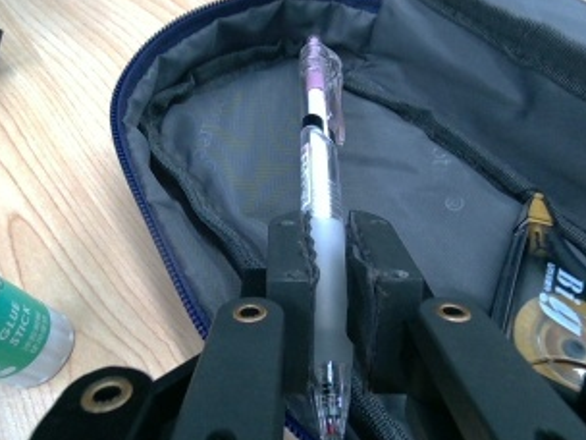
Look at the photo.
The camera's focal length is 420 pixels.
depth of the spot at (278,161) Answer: 15.7 centimeters
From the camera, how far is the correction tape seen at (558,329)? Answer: 11.0 centimeters
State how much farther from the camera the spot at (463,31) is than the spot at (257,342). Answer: 8.5 centimeters
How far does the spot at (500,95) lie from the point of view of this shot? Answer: 14.4 centimeters
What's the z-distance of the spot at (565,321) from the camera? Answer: 11.1 centimeters
